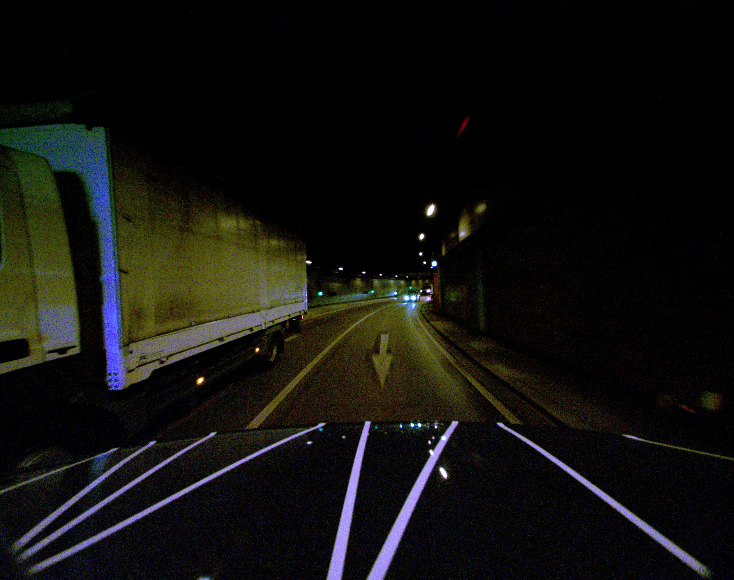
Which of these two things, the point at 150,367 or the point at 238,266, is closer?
the point at 150,367

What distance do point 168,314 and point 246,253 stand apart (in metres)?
1.75

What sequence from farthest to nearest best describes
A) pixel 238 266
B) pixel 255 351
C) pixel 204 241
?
pixel 255 351 > pixel 238 266 > pixel 204 241

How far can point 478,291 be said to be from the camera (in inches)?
322

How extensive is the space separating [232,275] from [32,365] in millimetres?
2153

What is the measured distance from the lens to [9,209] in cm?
162

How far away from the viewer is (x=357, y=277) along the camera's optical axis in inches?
1641

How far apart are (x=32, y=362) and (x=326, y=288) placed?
3005cm

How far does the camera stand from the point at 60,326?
5.95 feet

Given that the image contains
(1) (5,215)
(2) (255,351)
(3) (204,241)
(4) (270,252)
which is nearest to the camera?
(1) (5,215)

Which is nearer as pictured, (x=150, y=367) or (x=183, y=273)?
(x=150, y=367)

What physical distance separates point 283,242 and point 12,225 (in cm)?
394

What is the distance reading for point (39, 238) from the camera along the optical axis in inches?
68.7

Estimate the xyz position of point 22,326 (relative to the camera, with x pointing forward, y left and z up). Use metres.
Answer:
(1.63, 2.19, -0.21)

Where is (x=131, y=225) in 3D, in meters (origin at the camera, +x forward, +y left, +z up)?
(2.20, 2.02, 0.57)

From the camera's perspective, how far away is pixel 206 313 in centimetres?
311

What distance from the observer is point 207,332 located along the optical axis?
3.14 meters

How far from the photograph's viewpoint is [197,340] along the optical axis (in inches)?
117

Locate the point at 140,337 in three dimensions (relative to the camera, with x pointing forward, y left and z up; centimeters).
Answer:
(226, 200, -39)

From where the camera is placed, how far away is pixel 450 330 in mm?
9860

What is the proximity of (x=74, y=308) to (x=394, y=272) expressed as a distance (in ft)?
162

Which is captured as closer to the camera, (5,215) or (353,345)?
(5,215)

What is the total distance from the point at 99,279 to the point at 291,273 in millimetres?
3994
